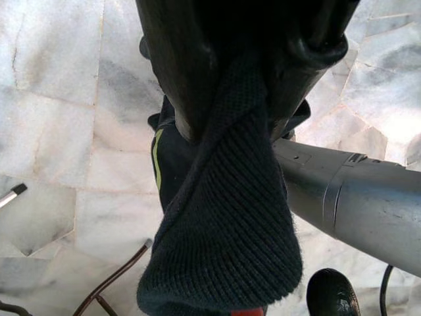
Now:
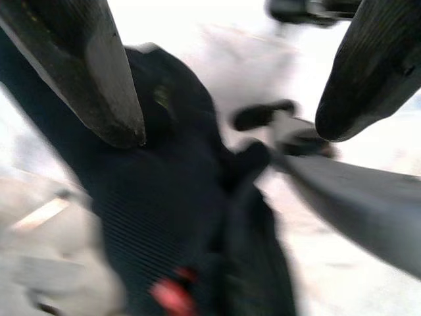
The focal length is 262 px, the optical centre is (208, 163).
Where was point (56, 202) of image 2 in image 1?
[10, 194]
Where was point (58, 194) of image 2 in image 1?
[11, 187]
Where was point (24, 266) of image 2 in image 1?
out of view
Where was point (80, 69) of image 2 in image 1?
on the gripper
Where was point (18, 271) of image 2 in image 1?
out of view
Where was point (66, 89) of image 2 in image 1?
on the gripper
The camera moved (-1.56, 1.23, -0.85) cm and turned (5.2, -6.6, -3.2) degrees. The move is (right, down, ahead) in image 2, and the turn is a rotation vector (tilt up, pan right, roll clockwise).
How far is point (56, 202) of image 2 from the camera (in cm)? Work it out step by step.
Match in image 1: (10, 194)
Lens distortion: small
With the camera's turn undone = (10, 194) rotated by (-5.2, 6.6, 3.2) degrees = (50, 205)
Parallax in x = 50 - 56 = -6 px, too small to triangulate
Depth by eye ~ 82.3 cm
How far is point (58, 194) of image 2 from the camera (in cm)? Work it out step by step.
Match in image 1: (11, 187)
Lens distortion: small
With the camera's turn undone = (11, 187) rotated by (-5.2, 6.6, 3.2) degrees = (51, 199)
Parallax in x = 51 - 58 = -7 px, too small to triangulate
Depth by eye ~ 81.7 cm
